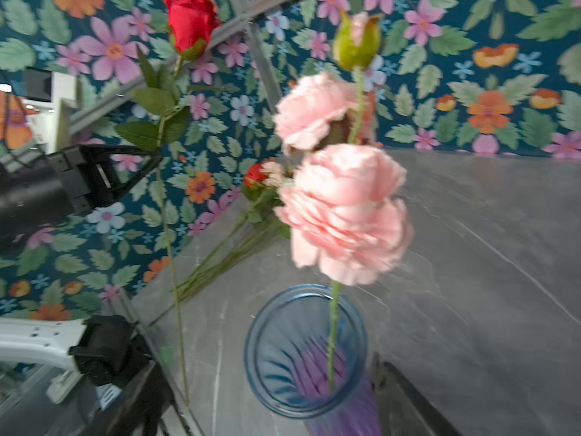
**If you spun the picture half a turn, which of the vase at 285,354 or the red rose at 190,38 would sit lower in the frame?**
The red rose.

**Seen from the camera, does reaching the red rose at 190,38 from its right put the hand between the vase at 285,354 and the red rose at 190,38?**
Yes.

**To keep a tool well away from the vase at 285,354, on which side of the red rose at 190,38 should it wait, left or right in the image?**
Left.

